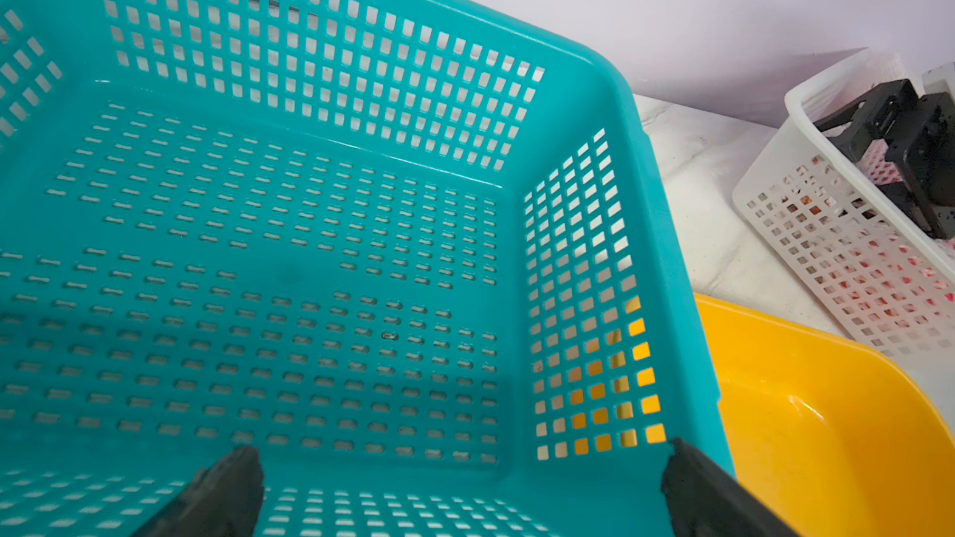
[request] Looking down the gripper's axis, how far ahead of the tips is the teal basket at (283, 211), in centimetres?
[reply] approx. 17.1 centimetres
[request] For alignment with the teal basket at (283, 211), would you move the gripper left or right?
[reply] left
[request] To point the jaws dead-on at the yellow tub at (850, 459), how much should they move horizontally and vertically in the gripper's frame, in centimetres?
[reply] right by 27.1 centimetres and down by 17.5 centimetres
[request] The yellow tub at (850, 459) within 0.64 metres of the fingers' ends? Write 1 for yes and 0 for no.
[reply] 1
